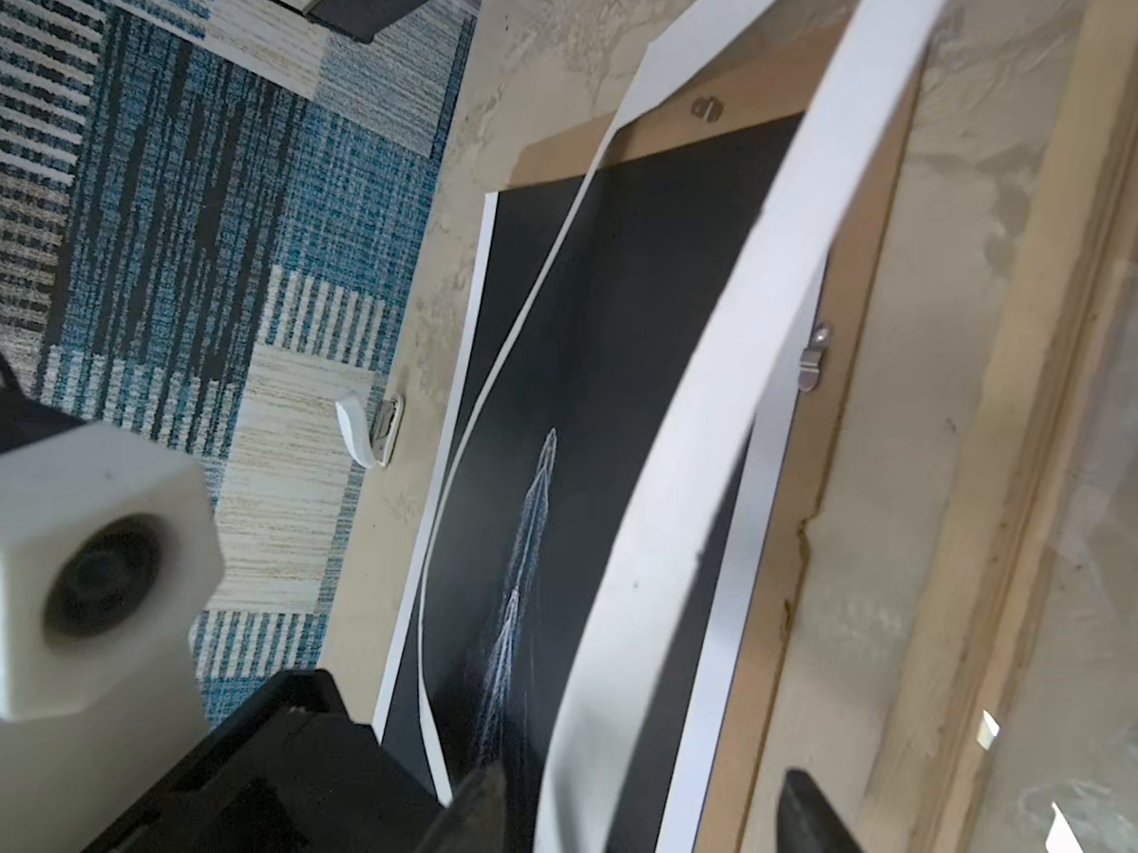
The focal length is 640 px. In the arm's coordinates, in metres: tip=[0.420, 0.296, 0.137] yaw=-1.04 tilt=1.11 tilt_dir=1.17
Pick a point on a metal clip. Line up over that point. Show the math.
Metal clip: pixel (822, 330)
Going straight down, the gripper lands at: (949, 760)
Gap right in the image: about -0.026 m
Gap up in the image: about 0.124 m
Image right, in the arm's axes = (cos(yaw), sin(yaw)) = (cos(-1.04), sin(-1.04)) = (0.506, -0.862)
Image up, in the arm's axes = (-sin(yaw), cos(yaw)) = (0.862, 0.506)
Move = gap right * image right + gap up * image up = -0.026 * (0.506, -0.862) + 0.124 * (0.862, 0.506) = (0.094, 0.085) m
Target = tip + move = (0.420, 0.296) + (0.094, 0.085) = (0.514, 0.381) m
Length of the move = sqrt(0.094^2 + 0.085^2) = 0.127 m
Lined up already (within 0.02 m)? 0.127 >= 0.02, so no
